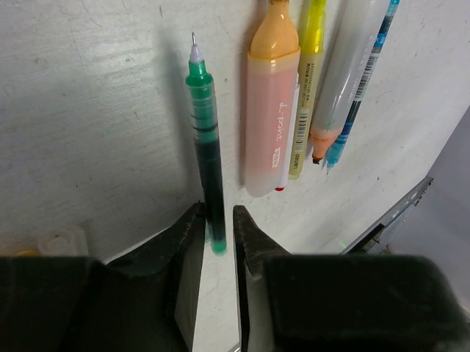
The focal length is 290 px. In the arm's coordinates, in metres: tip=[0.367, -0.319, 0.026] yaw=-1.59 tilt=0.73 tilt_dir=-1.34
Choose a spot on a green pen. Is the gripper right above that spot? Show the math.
Green pen: pixel (205, 139)
Going straight down, the gripper lands at: (219, 211)
Error right in the picture ≈ -0.008 m
Error up in the picture ≈ 0.050 m
Picture right, in the arm's axes = (cos(yaw), sin(yaw)) = (cos(-1.59), sin(-1.59)) = (-0.019, -1.000)
Picture up, in the arm's axes = (-sin(yaw), cos(yaw)) = (1.000, -0.019)
Move = error right × picture right + error up × picture up = -0.008 × (-0.019, -1.000) + 0.050 × (1.000, -0.019) = (0.050, 0.007) m
New position = tip + move = (0.367, -0.319) + (0.050, 0.007) = (0.417, -0.312) m
Length of the move = √(0.050² + 0.007²) = 0.050 m
Lined up (within 0.02 m)? 0.050 ≥ 0.02, so no
